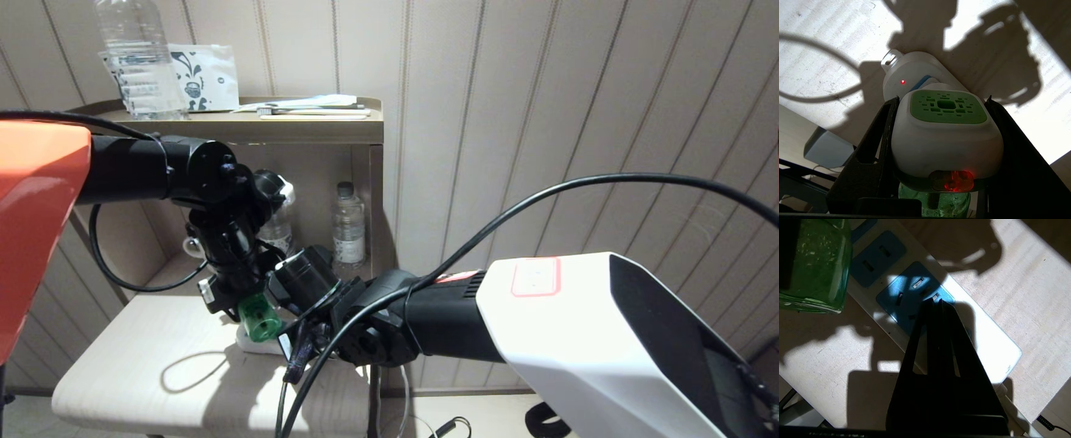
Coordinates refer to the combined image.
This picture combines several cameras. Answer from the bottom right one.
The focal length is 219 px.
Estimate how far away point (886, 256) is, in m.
0.135
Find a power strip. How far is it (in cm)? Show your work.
Location: (990, 342)
Endpoints: (889, 335), (950, 276)
Span in pixels = sqrt((950 - 889)**2 + (335 - 276)**2) = 85 px
True span ~ 5.2 cm
Distance from the camera = focal length * true span / span in pixels = 219 * 5.2 / 85 = 13.4 cm
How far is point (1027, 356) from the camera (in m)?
0.170
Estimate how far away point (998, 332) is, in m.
0.130
